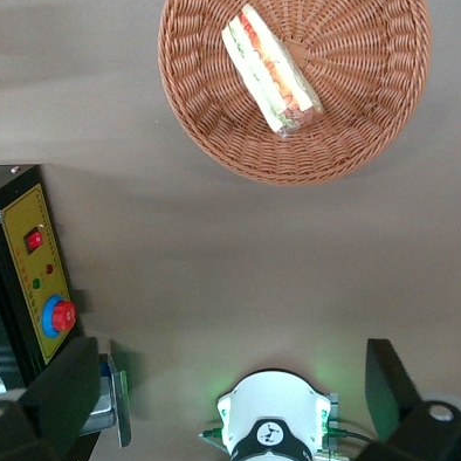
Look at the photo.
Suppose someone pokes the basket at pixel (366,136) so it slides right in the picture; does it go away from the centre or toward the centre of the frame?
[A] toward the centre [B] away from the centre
B
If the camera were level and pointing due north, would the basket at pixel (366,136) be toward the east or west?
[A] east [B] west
A
